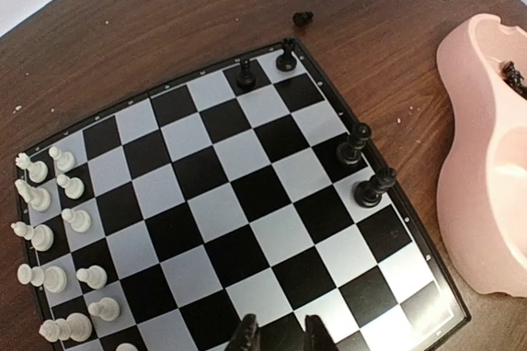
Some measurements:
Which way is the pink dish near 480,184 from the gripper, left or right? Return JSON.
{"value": "right"}

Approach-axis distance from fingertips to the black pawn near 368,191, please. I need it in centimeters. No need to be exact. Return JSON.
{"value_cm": 11}

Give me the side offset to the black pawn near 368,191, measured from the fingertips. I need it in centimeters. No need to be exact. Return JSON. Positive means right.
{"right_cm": 6}

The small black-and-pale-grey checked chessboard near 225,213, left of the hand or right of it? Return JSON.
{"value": "left"}

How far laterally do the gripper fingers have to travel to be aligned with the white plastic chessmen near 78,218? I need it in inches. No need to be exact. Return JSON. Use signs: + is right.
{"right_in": -6}

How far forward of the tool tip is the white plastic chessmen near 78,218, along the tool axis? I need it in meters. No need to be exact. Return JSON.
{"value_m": 0.09}

